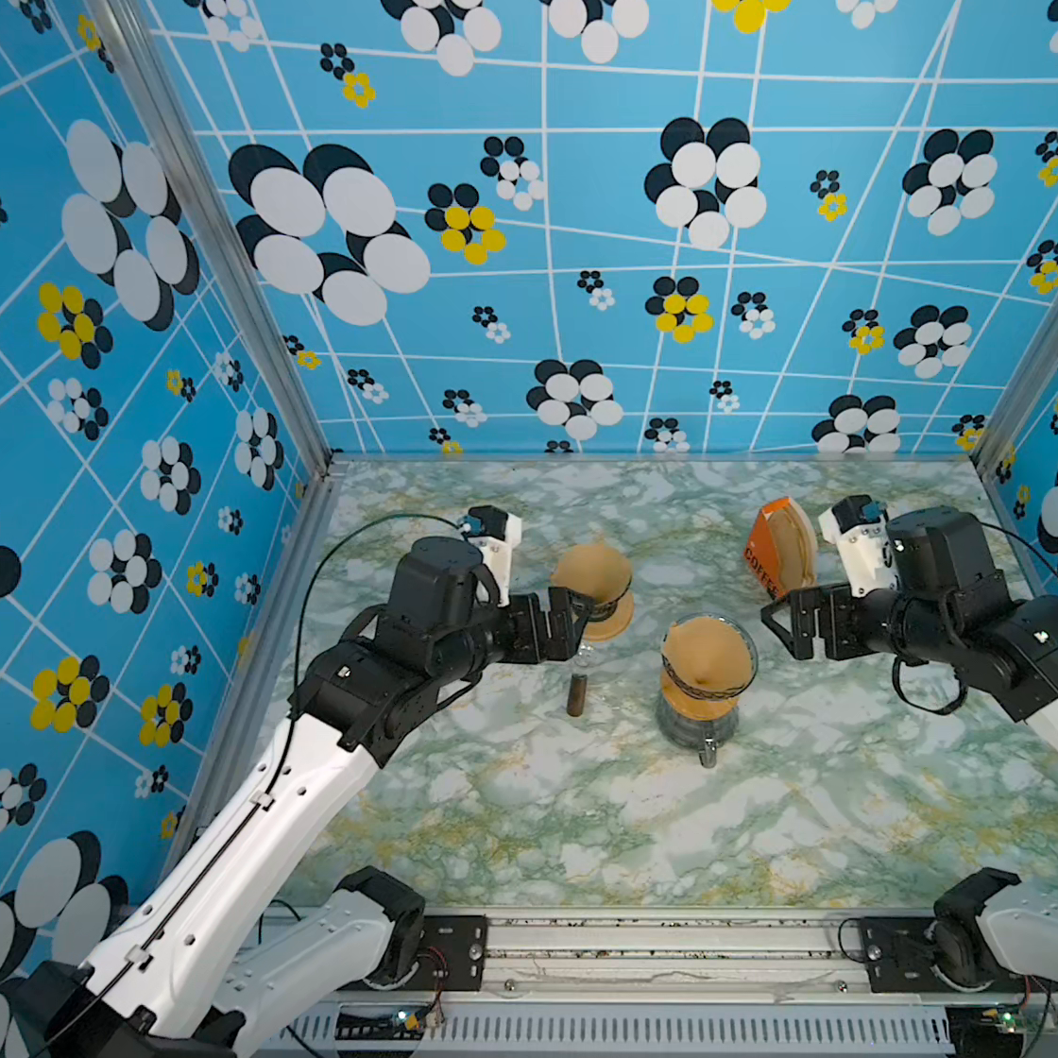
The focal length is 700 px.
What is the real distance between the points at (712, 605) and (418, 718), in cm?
60.5
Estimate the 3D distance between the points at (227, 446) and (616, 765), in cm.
71.3
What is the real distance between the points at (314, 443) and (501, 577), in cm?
73.3
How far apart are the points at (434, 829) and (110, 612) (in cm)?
44.3
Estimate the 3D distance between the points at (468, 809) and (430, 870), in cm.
7.8
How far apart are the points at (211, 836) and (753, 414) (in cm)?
100.6
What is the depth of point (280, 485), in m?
1.150
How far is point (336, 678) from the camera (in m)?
0.498
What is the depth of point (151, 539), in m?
0.828
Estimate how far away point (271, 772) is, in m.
0.456
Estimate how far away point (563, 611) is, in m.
0.634
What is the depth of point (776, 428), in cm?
122.5
